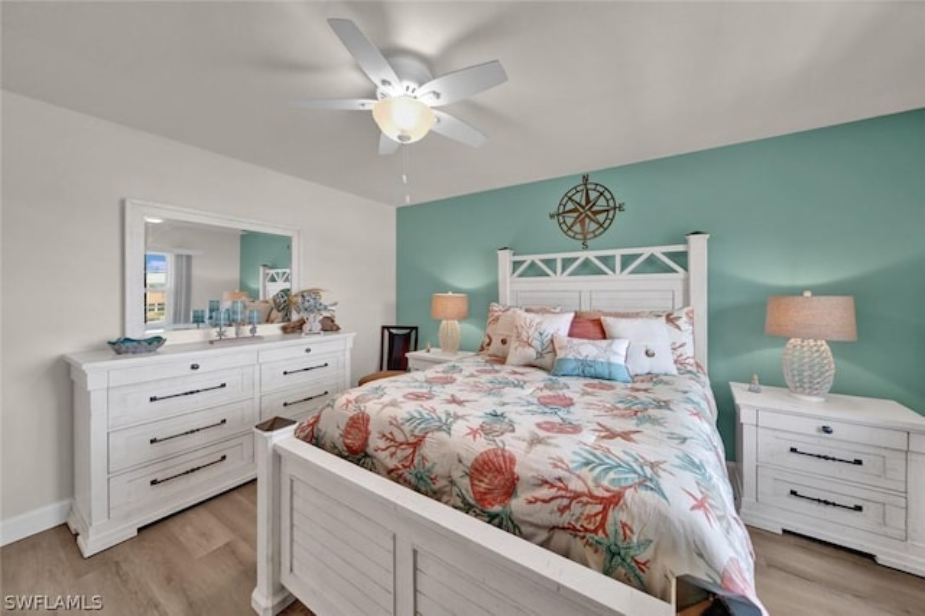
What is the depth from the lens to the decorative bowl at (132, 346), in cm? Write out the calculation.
Opposite edges: (107, 344), (166, 340)
Physical span across the line of sight ≈ 35.2 cm
Apparent span = √((166 − 107)² + (344 − 340)²) = 59 px
Focal length ≈ 340 px
Depth = focal length × physical span ÷ apparent span = 340 × 35.2 ÷ 59 = 202.8 cm
